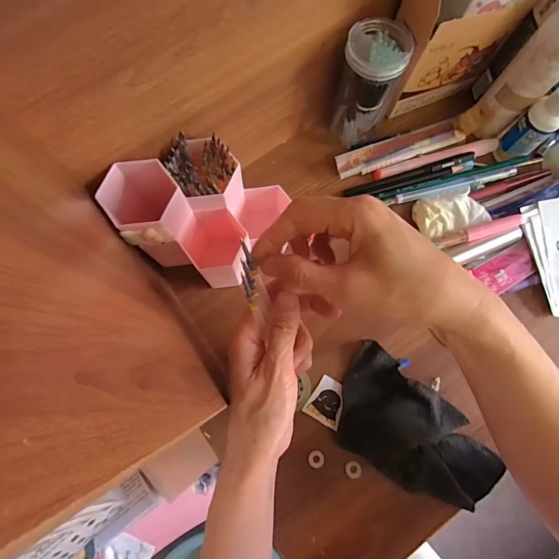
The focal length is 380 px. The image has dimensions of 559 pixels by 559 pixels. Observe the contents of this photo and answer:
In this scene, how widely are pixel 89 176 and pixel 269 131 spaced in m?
0.200

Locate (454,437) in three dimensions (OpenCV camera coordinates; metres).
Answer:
(0.164, 0.148, 0.355)

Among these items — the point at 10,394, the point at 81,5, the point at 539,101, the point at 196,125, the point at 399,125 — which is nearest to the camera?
the point at 10,394

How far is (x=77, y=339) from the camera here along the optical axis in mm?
105

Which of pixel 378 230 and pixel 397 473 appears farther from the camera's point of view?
pixel 397 473

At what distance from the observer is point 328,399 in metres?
0.367

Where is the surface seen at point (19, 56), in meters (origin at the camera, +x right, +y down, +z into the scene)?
(-0.136, -0.117, 0.198)

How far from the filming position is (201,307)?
386 millimetres

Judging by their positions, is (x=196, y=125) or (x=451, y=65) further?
(x=451, y=65)

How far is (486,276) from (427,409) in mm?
150

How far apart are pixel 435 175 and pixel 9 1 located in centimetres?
37.2

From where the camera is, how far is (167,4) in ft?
0.727

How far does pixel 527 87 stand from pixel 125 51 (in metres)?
0.349

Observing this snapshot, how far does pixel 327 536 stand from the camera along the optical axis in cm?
34.3

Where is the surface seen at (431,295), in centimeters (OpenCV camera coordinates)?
(8.5, 0.9, 21.1)

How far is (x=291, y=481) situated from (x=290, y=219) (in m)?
0.263

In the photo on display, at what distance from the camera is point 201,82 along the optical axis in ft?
0.943

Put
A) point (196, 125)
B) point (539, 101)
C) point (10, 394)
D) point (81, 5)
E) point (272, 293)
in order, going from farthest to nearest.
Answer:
point (539, 101) > point (196, 125) > point (272, 293) > point (81, 5) > point (10, 394)

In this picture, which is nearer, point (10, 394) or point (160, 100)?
point (10, 394)

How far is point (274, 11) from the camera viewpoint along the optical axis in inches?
10.87

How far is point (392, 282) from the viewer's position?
0.213 meters

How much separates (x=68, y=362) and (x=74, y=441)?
26mm

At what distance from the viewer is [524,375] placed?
22.3 centimetres
